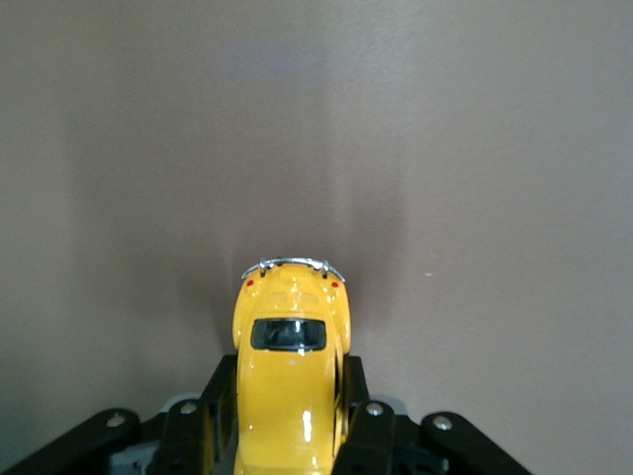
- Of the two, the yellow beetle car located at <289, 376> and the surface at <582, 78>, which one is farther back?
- Probably the surface at <582, 78>.
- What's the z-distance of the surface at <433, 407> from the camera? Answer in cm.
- Maybe 17.4 centimetres.
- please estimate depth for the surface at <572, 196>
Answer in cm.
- Approximately 16.4 centimetres.
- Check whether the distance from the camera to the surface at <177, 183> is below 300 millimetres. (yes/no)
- yes
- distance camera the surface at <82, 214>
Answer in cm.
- Roughly 16.4 centimetres from the viewpoint.
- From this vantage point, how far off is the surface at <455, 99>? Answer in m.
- Maybe 0.159 metres.
